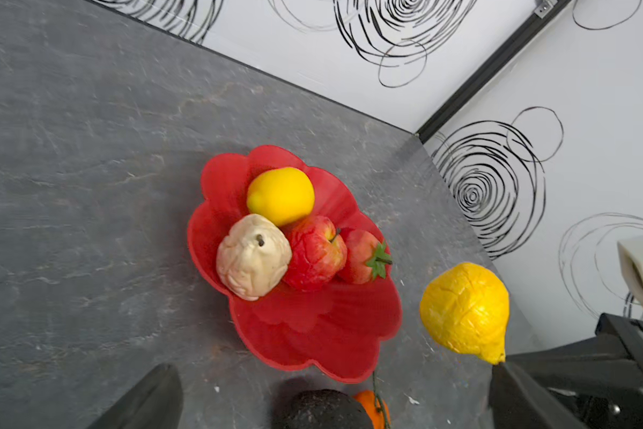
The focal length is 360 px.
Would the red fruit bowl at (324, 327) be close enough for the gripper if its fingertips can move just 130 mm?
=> No
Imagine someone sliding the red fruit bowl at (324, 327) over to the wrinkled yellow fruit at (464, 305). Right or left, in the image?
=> Right
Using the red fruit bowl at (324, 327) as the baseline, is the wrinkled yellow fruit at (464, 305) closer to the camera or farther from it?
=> Closer
